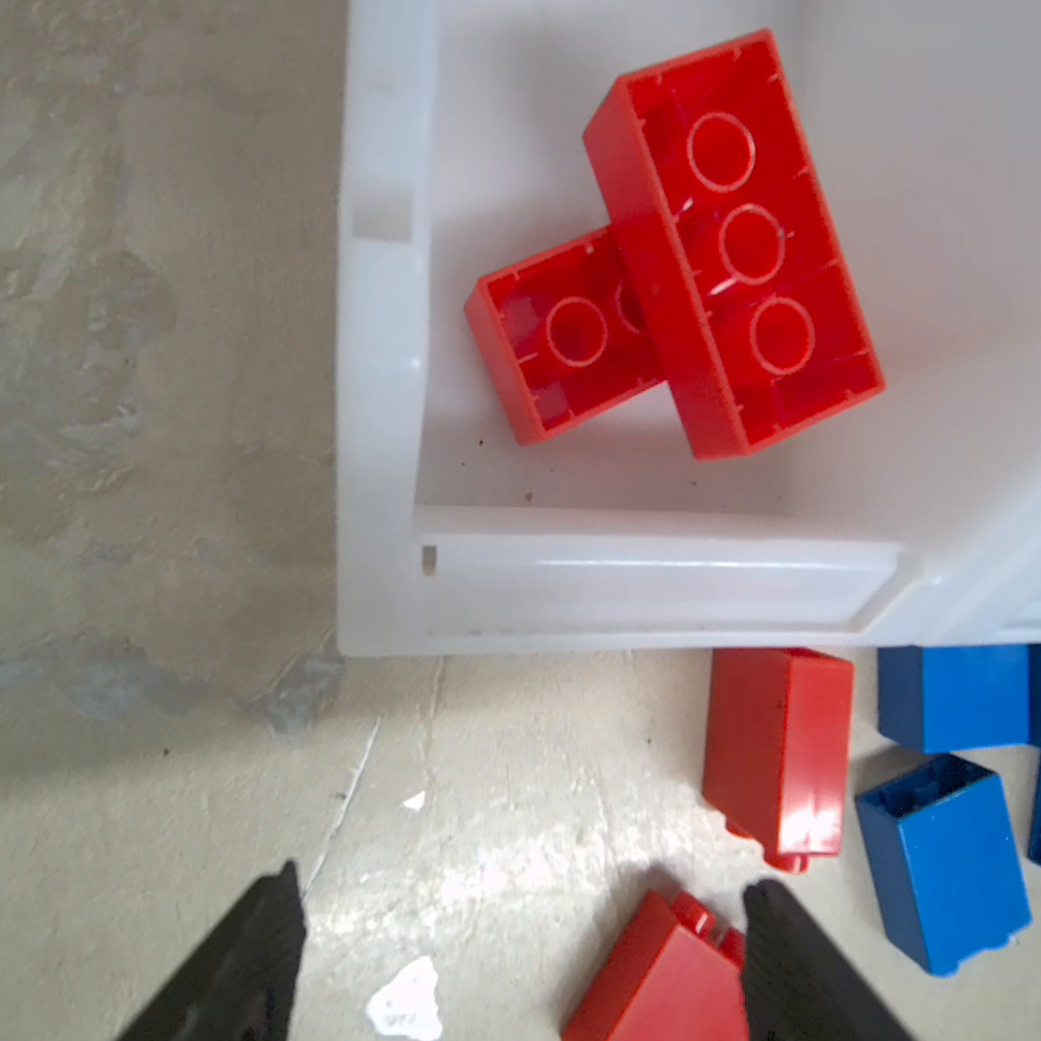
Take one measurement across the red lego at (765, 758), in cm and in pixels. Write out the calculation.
Real size ≈ 3.3 cm
Opposite edges: (705, 755), (846, 764)
Size in pixels = √((846 - 705)² + (764 - 755)²) = 141 px
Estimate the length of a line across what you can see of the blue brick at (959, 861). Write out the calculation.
Real size ≈ 3.6 cm
Opposite edges: (874, 881), (1015, 848)
Size in pixels = √((1015 - 874)² + (881 - 848)²) = 145 px
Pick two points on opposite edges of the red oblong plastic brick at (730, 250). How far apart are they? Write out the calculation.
Real size ≈ 3.7 cm
Opposite edges: (633, 282), (829, 218)
Size in pixels = √((829 - 633)² + (282 - 218)²) = 206 px
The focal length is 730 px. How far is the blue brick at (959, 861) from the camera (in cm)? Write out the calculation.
Distance = focal length · real size / size in pixels = 730 · 3.6 / 145 = 18.1 cm
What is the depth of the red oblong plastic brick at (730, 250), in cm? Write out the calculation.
Distance = focal length · real size / size in pixels = 730 · 3.7 / 206 = 13.1 cm
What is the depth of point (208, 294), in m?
0.151
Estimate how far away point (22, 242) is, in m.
0.143
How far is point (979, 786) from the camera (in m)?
0.181
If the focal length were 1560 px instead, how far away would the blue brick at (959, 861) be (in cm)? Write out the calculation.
Distance = focal length · real size / size in pixels = 1560 · 3.6 / 145 = 38.7 cm
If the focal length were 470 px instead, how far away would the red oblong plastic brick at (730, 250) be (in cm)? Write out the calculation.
Distance = focal length · real size / size in pixels = 470 · 3.7 / 206 = 8.4 cm
